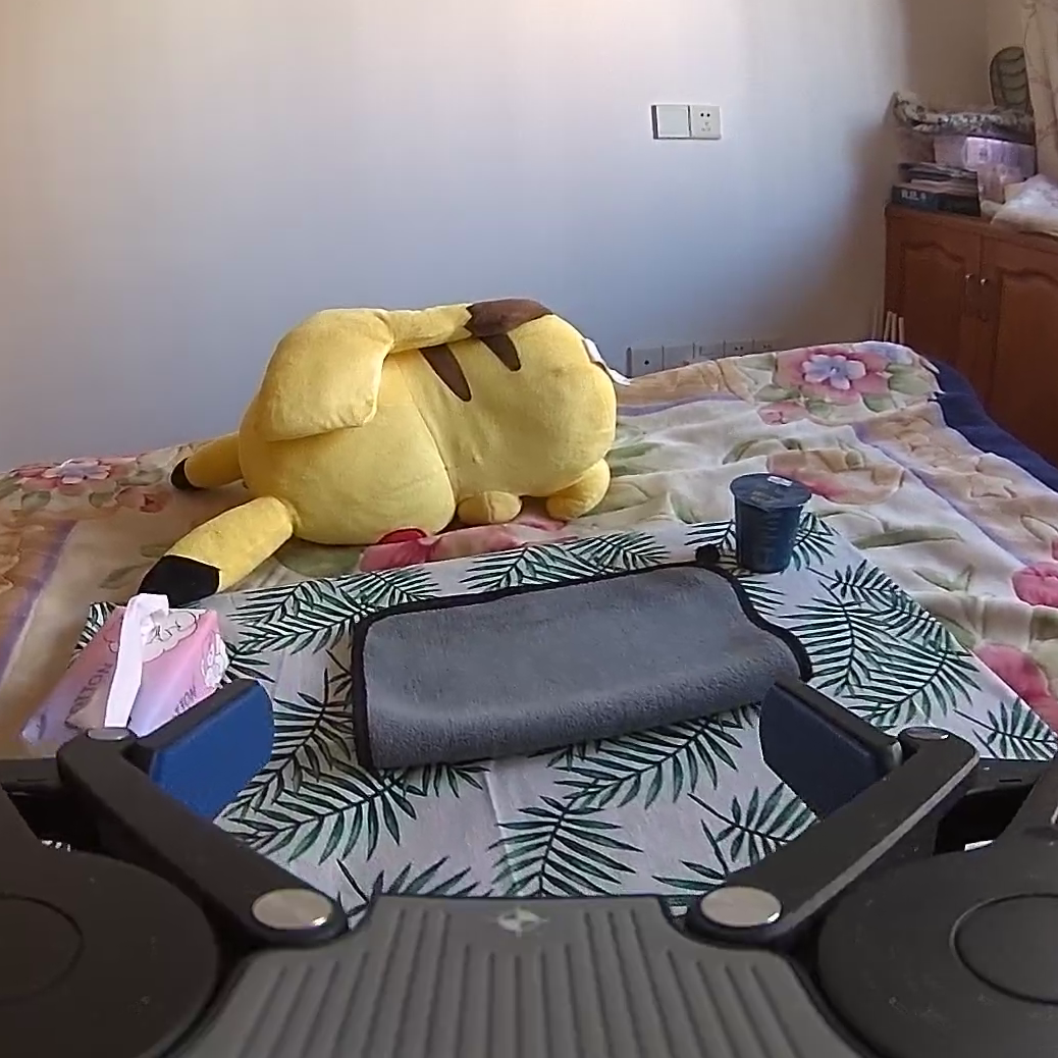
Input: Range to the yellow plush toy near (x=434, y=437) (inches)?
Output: 29.0 inches
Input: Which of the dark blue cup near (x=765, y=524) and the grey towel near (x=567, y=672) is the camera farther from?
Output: the dark blue cup
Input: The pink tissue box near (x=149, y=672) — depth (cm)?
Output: 44.2 centimetres
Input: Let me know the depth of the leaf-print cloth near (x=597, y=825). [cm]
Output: 39.3 centimetres
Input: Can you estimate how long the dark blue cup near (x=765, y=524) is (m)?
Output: 0.085 metres
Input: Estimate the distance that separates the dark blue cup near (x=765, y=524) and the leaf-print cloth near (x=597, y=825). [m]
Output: 0.307 metres
